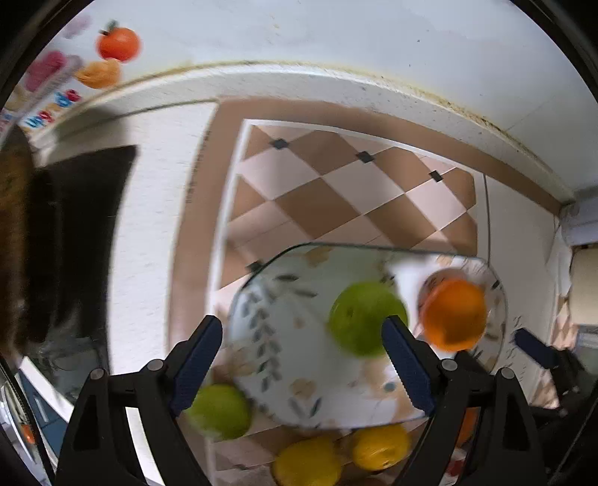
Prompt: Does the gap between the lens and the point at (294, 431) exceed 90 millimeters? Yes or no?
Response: Yes

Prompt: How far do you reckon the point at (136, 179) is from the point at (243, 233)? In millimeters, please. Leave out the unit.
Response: 146

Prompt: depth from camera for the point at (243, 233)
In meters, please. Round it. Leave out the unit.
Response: 0.19

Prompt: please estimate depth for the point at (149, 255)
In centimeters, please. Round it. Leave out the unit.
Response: 19

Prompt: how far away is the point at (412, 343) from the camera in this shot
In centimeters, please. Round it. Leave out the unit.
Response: 8

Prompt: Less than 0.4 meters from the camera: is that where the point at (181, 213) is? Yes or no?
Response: Yes

